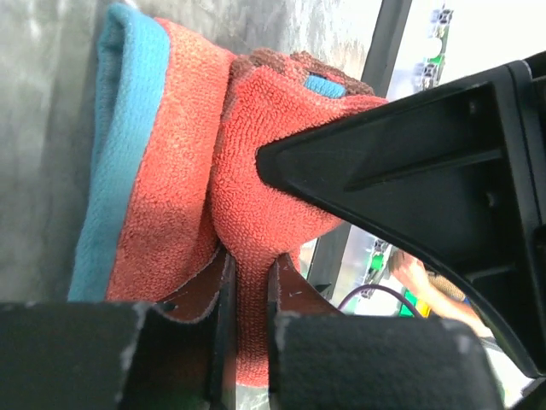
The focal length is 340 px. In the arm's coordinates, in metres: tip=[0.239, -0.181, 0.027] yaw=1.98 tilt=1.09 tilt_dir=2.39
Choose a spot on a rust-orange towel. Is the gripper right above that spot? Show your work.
Rust-orange towel: pixel (171, 171)
Going straight down, the gripper lands at: (258, 246)
Gap right in the picture ≈ -0.040 m
Gap up in the picture ≈ 0.051 m
Picture right, in the arm's axes = (cos(yaw), sin(yaw)) = (cos(1.98), sin(1.98)) = (-0.398, 0.917)
Picture up, in the arm's axes = (-sin(yaw), cos(yaw)) = (-0.917, -0.398)
Move = gap right × picture right + gap up × picture up = -0.040 × (-0.398, 0.917) + 0.051 × (-0.917, -0.398) = (-0.031, -0.057) m
Target = tip + move = (0.239, -0.181) + (-0.031, -0.057) = (0.208, -0.238) m
Distance to move = √((-0.031)² + (-0.057)²) = 0.065 m
Lined up (within 0.02 m)? 0.065 ≥ 0.02, so no
